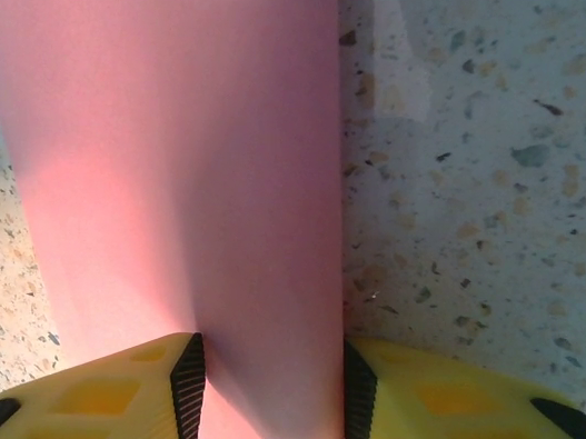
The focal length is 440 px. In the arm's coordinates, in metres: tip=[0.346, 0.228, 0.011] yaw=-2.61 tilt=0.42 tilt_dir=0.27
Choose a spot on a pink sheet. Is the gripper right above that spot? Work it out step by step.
Pink sheet: at (159, 55)
Going straight down, the gripper lands at: (272, 353)
Offset right in the picture ≈ -0.021 m
Offset up in the picture ≈ 0.061 m
Picture right, in the arm's axes = (cos(yaw), sin(yaw)) = (cos(-2.61), sin(-2.61)) = (-0.862, -0.507)
Picture up, in the arm's axes = (-sin(yaw), cos(yaw)) = (0.507, -0.862)
Move = offset right × picture right + offset up × picture up = -0.021 × (-0.862, -0.507) + 0.061 × (0.507, -0.862) = (0.049, -0.042) m
Goal = tip + move = (0.346, 0.228) + (0.049, -0.042) = (0.395, 0.186) m
Length of the move = √(0.049² + (-0.042)²) = 0.065 m
Lined up (within 0.02 m)? 0.065 ≥ 0.02, so no
